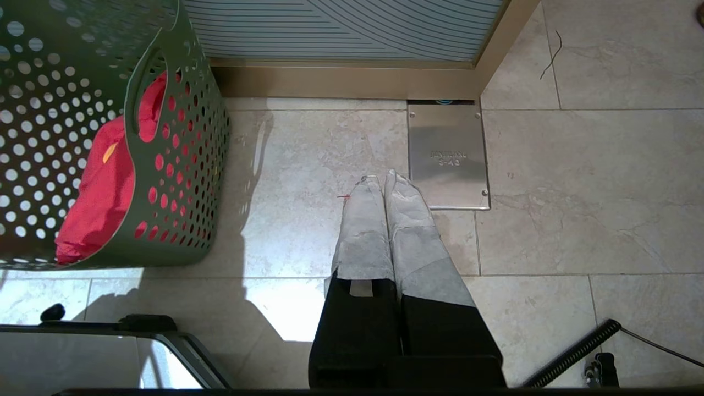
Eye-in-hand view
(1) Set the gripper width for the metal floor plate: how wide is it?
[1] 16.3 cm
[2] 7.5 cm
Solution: 1
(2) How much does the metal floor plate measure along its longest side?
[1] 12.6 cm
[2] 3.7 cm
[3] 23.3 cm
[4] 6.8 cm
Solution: 3
